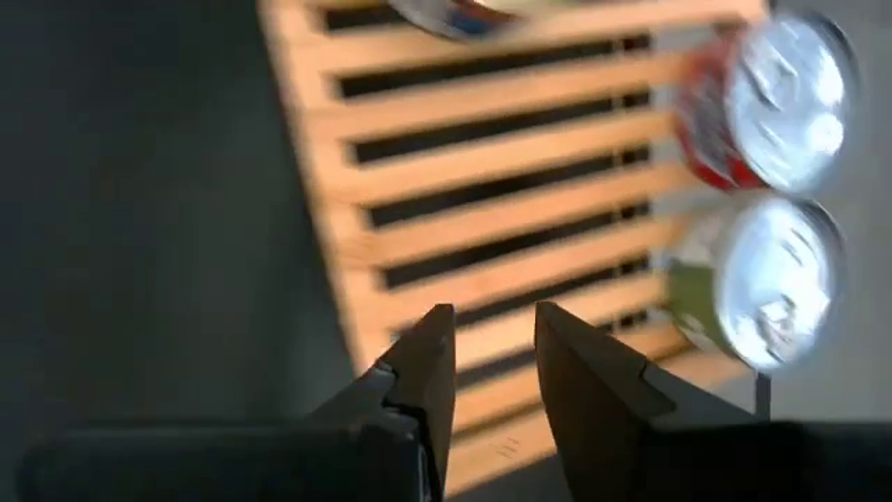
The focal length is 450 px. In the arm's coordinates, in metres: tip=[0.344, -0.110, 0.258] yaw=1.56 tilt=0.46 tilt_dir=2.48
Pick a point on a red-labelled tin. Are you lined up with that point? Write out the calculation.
Red-labelled tin: at (774, 105)
Where the gripper would land: (407, 295)
Gap right in the picture ≈ 0.164 m
Gap up in the picture ≈ 0.088 m
Picture right, in the arm's axes = (cos(yaw), sin(yaw)) = (cos(1.56), sin(1.56)) = (0.011, 1.000)
Picture up, in the arm's axes = (-sin(yaw), cos(yaw)) = (-1.000, 0.011)
Move = gap right × picture right + gap up × picture up = 0.164 × (0.011, 1.000) + 0.088 × (-1.000, 0.011) = (-0.086, 0.165) m
New position = tip + move = (0.344, -0.110) + (-0.086, 0.165) = (0.258, 0.055) m
Length of the move = √((-0.086)² + 0.165²) = 0.186 m
Lined up (within 0.02 m)? 0.186 ≥ 0.02, so no
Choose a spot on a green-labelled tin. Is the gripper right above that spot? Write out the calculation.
Green-labelled tin: at (760, 279)
Where the gripper would land: (407, 295)
Gap right in the picture ≈ 0.166 m
Gap up in the picture ≈ 0.007 m
Picture right, in the arm's axes = (cos(yaw), sin(yaw)) = (cos(1.56), sin(1.56)) = (0.011, 1.000)
Picture up, in the arm's axes = (-sin(yaw), cos(yaw)) = (-1.000, 0.011)
Move = gap right × picture right + gap up × picture up = 0.166 × (0.011, 1.000) + 0.007 × (-1.000, 0.011) = (-0.005, 0.166) m
New position = tip + move = (0.344, -0.110) + (-0.005, 0.166) = (0.339, 0.056) m
Length of the move = √((-0.005)² + 0.166²) = 0.166 m
Lined up (within 0.02 m)? 0.166 ≥ 0.02, so no
